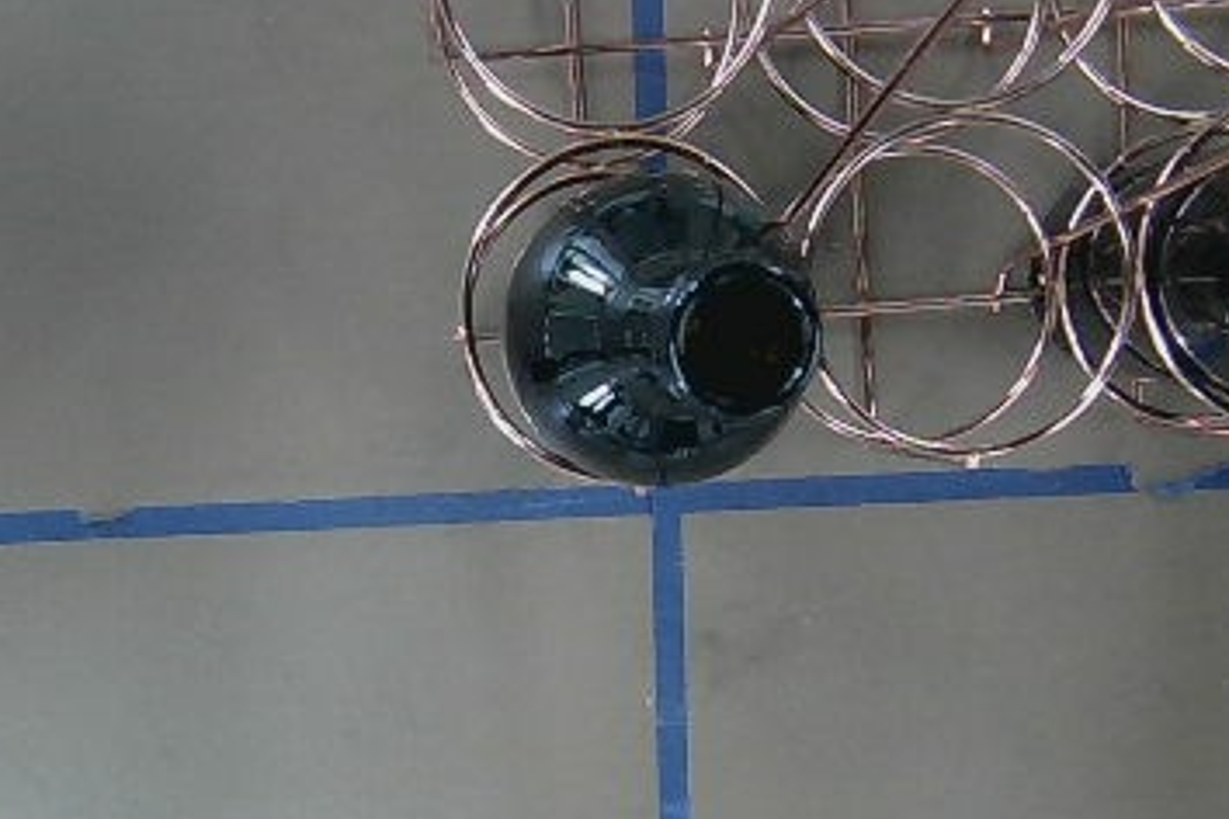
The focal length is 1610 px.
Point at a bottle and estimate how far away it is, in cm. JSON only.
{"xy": [664, 327], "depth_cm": 27.2}
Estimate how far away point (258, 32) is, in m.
0.51
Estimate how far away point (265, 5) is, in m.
0.51
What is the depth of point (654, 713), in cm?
53.1
